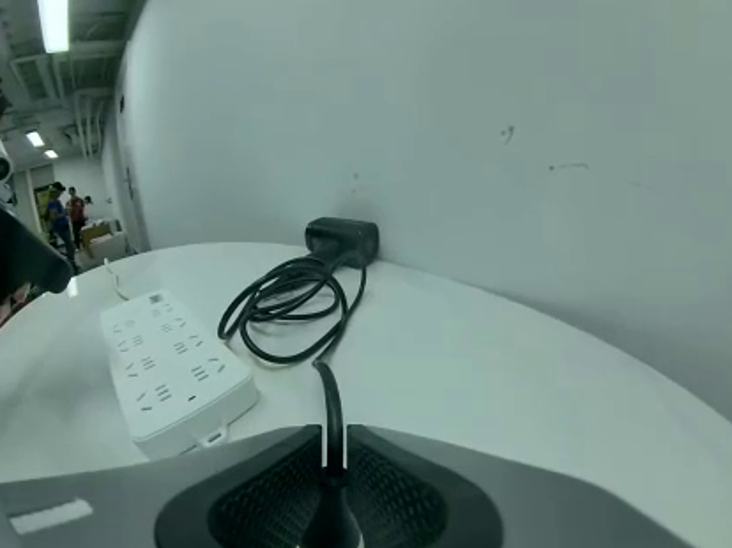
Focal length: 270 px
Operator: What length does the plug at <336, 241> have?
A) 12.7 centimeters B) 17.9 centimeters
Robot: A
Operator: Tell me which of the power strip and the plug at <336, 241> is more distant from the lens.
A) the power strip B) the plug
Robot: B
